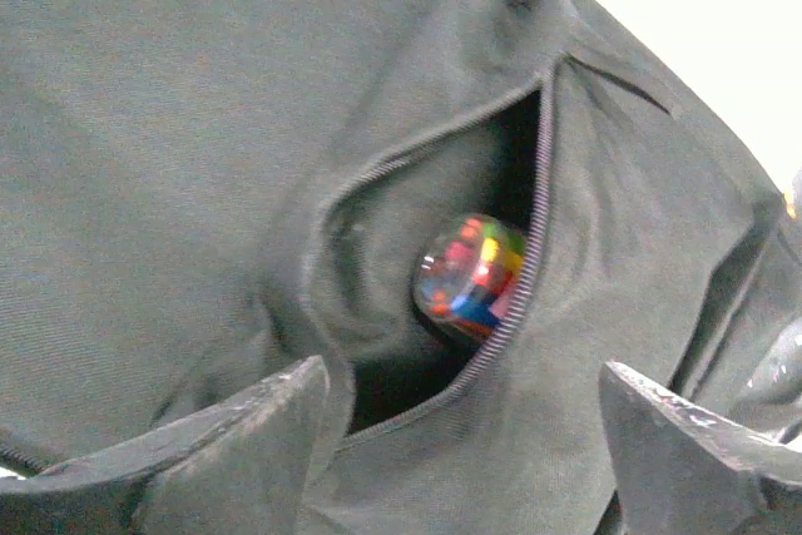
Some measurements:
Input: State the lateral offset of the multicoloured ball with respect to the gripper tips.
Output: right: 0.5 centimeters
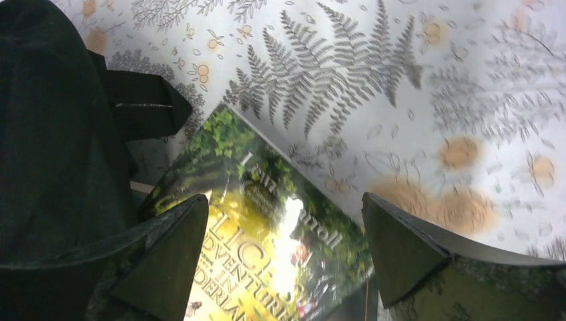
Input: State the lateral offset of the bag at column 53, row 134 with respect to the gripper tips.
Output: left: 12.5 centimeters
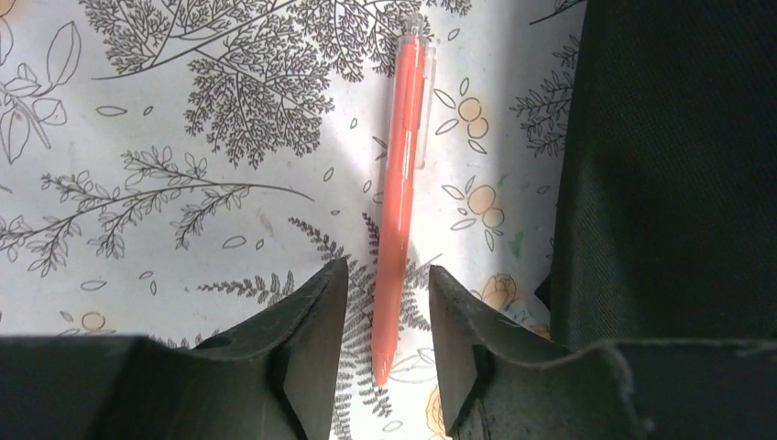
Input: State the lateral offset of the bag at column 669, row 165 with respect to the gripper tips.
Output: right: 8.0 centimeters
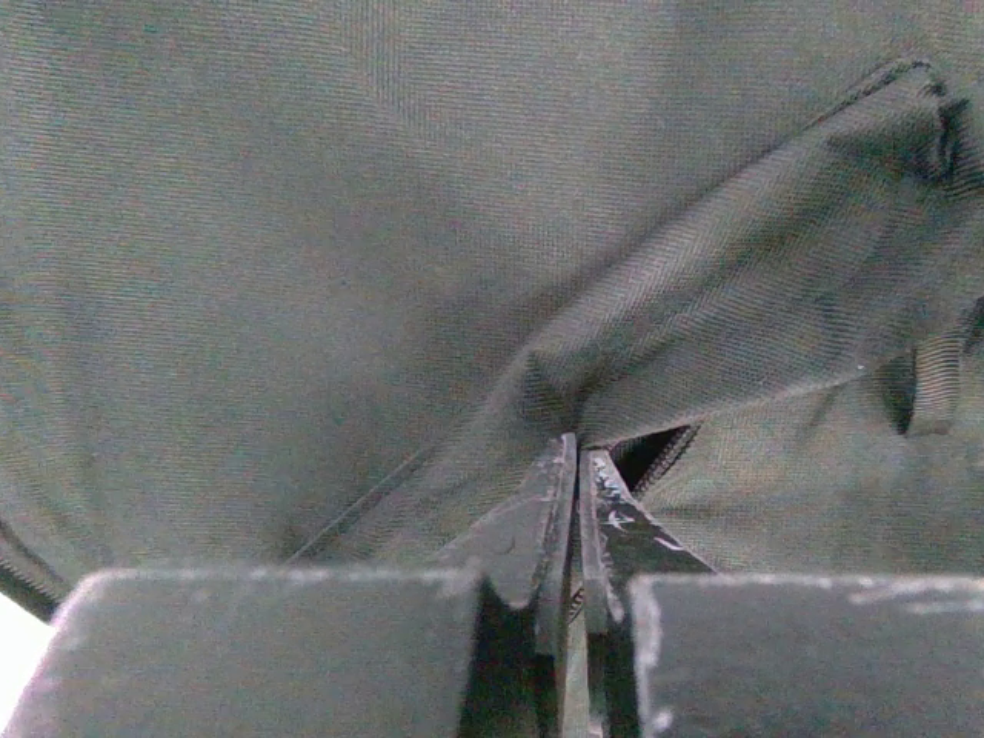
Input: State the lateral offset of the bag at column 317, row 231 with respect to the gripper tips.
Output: left: 6.3 centimeters
